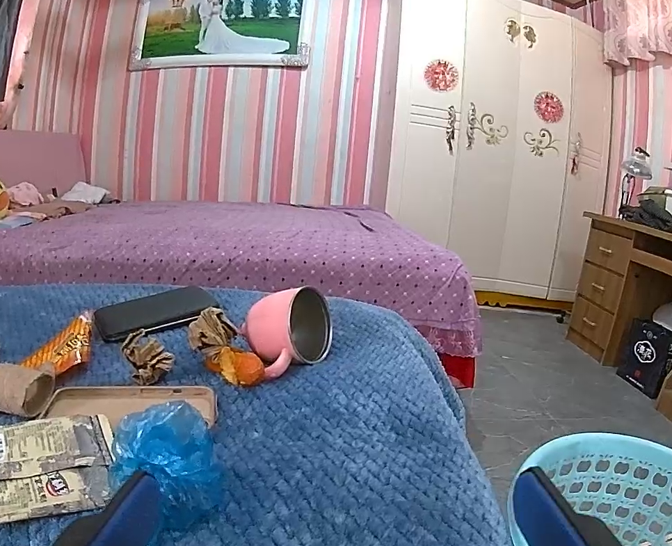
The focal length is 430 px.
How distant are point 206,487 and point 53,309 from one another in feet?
1.46

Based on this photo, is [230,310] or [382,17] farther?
[382,17]

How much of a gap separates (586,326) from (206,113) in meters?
2.86

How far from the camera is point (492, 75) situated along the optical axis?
242.5 cm

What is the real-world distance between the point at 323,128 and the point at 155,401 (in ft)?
9.64

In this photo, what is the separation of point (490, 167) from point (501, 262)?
2.055ft

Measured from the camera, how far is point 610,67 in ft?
8.00

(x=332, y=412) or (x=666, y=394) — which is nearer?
(x=332, y=412)

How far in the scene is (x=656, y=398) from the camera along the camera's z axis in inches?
59.34

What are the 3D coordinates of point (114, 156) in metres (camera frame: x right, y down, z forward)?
(-1.681, -0.962, 2.920)

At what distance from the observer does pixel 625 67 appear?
2.34 meters

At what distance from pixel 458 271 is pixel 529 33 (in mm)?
2240

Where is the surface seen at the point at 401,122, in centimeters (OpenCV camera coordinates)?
(38.3, -91.6, 245.2)

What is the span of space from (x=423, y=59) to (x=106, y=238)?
207.2 cm

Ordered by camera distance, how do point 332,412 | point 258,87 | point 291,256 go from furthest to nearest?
1. point 258,87
2. point 291,256
3. point 332,412

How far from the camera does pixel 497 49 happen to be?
2.39 metres

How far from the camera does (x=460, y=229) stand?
2619mm

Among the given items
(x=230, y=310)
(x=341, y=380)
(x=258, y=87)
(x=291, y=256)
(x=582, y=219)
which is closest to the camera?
(x=341, y=380)

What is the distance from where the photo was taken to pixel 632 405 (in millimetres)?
1443

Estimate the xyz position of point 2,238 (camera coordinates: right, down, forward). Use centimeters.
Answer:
(-121.6, -18.6, 122.9)

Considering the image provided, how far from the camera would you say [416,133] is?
2471 millimetres

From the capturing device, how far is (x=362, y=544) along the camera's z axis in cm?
20.7

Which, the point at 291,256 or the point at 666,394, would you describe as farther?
the point at 666,394
